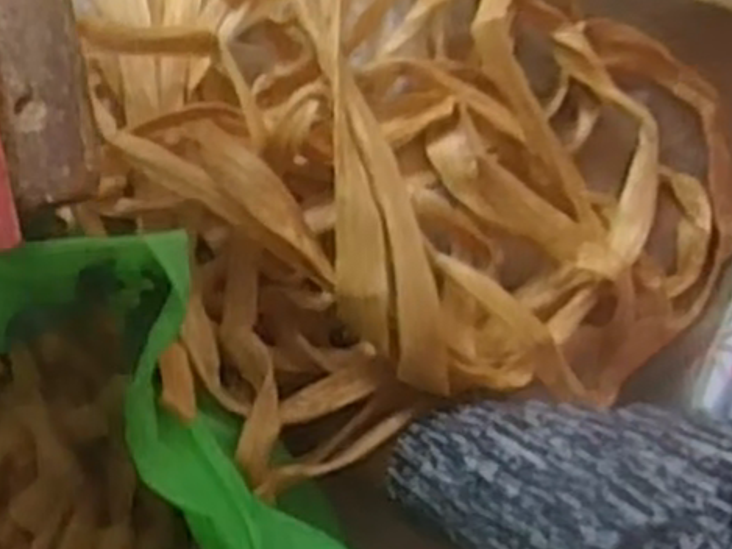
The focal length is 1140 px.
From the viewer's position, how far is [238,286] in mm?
612

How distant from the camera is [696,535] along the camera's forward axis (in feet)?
1.55

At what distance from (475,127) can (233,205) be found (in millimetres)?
146

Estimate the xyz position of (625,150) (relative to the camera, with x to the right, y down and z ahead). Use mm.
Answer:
(146, -73, 714)

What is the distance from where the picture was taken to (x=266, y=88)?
62.9 centimetres

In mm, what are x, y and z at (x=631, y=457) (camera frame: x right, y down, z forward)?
(112, 81, 535)

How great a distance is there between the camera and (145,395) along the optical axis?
503 millimetres

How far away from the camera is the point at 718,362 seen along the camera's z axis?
0.74 m

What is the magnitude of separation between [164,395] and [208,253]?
123 mm

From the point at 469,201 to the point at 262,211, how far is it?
0.13 metres

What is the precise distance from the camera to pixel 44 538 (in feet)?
1.87

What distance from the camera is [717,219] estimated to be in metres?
0.76

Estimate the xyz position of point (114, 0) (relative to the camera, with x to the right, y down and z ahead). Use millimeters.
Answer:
(-139, -151, 614)

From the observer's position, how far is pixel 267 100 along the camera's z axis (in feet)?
2.06

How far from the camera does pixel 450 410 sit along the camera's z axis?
623 millimetres

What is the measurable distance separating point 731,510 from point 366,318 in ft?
0.60
